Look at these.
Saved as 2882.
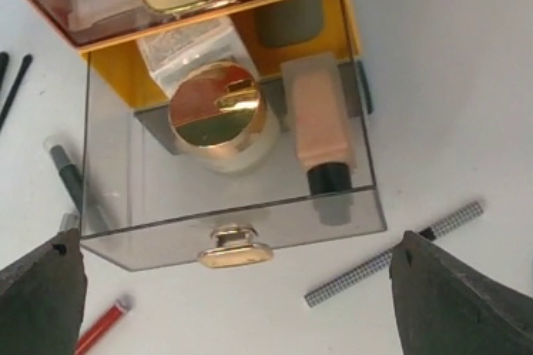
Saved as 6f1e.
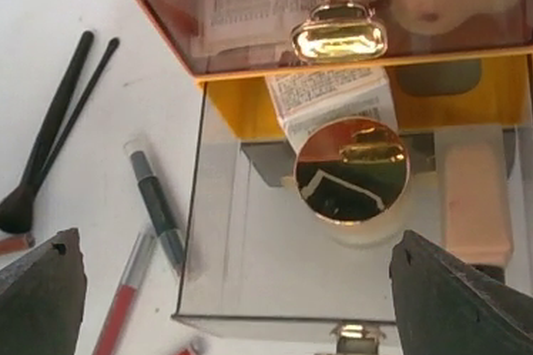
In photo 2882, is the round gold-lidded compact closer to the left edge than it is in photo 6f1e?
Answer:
yes
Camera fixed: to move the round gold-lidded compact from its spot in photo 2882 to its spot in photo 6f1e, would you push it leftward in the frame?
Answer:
no
